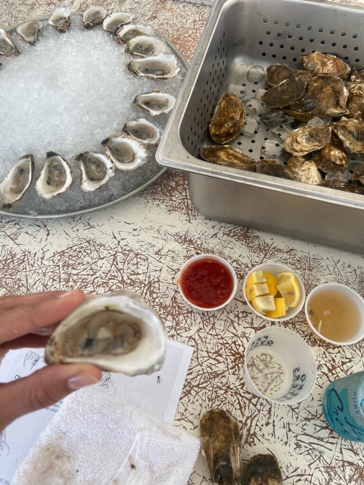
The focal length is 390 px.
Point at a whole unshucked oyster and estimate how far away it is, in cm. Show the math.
Position in the image: (227, 119)
Endpoints: (220, 142), (234, 94)
Size in the image = √((234 − 220)² + (142 − 94)²) = 50 px
True size ≈ 6.5 cm
Depth = focal length × true size / size in the image = 390 × 6.5 / 50 = 50.7 cm
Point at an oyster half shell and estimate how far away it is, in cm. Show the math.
Position in the image: (110, 336)
Endpoints: (51, 336), (164, 335)
Size in the image = √((164 − 51)² + (336 − 335)²) = 113 px
True size ≈ 8.2 cm
Depth = focal length × true size / size in the image = 390 × 8.2 / 113 = 28.3 cm
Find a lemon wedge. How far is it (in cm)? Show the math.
Position in the image: (289, 288)
Endpoints: (284, 271), (295, 307)
Size in the image = √((295 − 284)² + (307 − 271)²) = 38 px
True size ≈ 4.1 cm
Depth = focal length × true size / size in the image = 390 × 4.1 / 38 = 42.1 cm
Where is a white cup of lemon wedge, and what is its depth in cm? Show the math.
Position in the image: (274, 291)
Endpoints: (247, 274), (301, 309)
Size in the image = √((301 − 247)² + (309 − 274)²) = 64 px
True size ≈ 7.1 cm
Depth = focal length × true size / size in the image = 390 × 7.1 / 64 = 43.3 cm
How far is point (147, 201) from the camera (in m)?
0.539
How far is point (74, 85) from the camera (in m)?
0.597
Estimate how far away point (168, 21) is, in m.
0.705
